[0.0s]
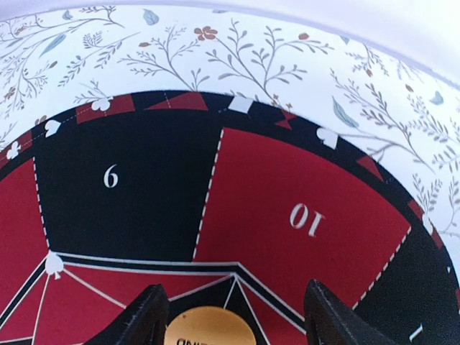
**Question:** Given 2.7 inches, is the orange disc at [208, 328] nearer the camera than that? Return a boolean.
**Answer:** False

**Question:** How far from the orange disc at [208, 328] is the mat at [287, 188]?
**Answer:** 3.4 inches.

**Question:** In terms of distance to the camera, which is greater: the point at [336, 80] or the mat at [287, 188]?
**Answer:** The point at [336, 80].

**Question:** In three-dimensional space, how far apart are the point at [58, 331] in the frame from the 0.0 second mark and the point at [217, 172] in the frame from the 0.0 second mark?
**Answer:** 5.6 inches.

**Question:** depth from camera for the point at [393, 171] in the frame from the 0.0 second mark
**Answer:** 5.6 inches.

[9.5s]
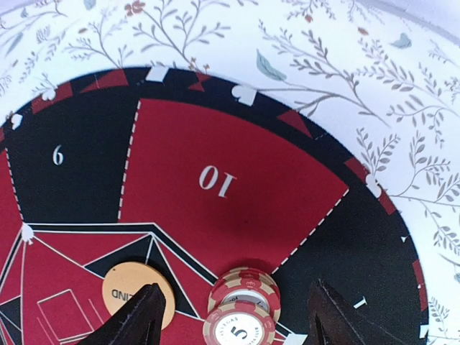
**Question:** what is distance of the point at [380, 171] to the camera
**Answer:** 5.4 inches.

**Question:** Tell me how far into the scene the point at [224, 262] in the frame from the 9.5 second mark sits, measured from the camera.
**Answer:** 5.2 inches.

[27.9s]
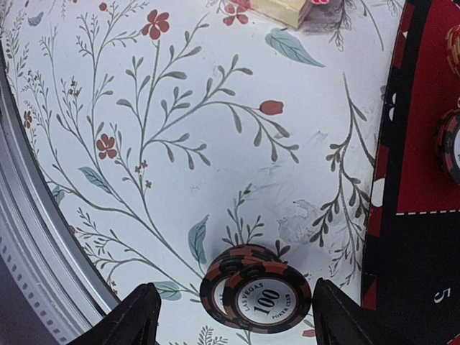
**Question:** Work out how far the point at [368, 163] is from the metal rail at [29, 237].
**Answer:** 10.1 inches.

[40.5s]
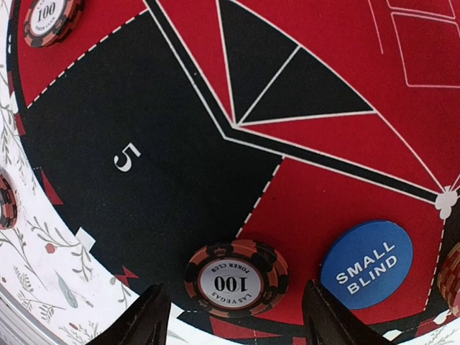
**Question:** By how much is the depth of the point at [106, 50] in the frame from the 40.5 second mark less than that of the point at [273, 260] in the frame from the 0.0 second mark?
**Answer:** 1.2 inches.

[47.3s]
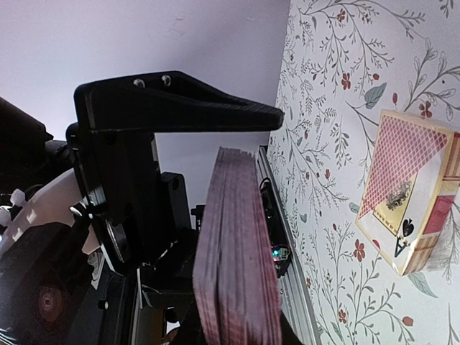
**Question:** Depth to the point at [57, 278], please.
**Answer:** 2.9 inches.

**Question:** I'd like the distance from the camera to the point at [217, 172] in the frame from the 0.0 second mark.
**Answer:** 5.3 inches.

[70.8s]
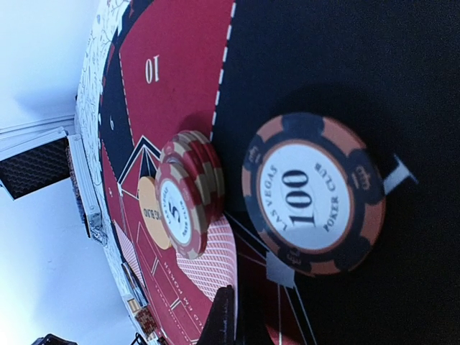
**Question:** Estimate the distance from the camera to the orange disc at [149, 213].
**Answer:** 6.0 inches.

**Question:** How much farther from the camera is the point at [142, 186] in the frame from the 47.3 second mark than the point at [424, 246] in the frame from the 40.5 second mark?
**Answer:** 1.8 inches.

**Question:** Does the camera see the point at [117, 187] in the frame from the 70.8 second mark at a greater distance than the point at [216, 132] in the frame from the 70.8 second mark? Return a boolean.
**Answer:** True

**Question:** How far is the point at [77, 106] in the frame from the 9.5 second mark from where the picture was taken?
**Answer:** 5.7 inches.

